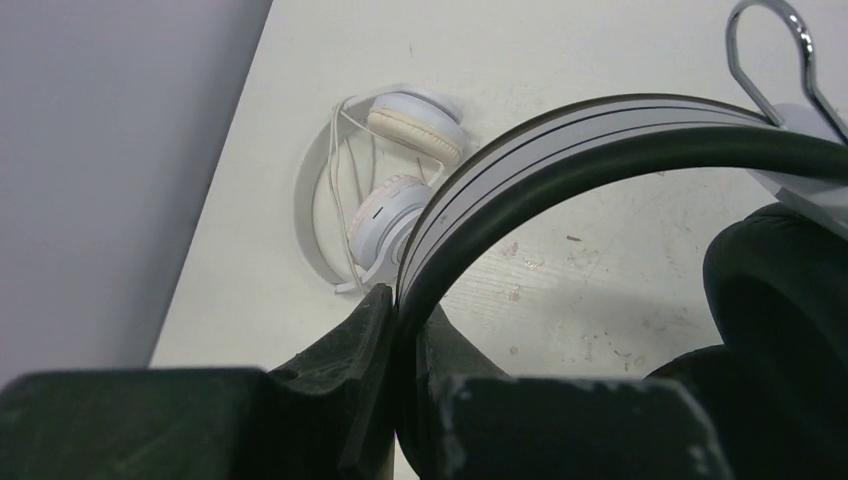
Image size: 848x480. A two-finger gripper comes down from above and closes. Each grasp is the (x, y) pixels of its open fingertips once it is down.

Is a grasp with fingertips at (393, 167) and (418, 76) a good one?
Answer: Yes

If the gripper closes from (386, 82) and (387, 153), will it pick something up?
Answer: Yes

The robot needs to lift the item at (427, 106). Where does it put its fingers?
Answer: [[385, 160], [406, 78]]

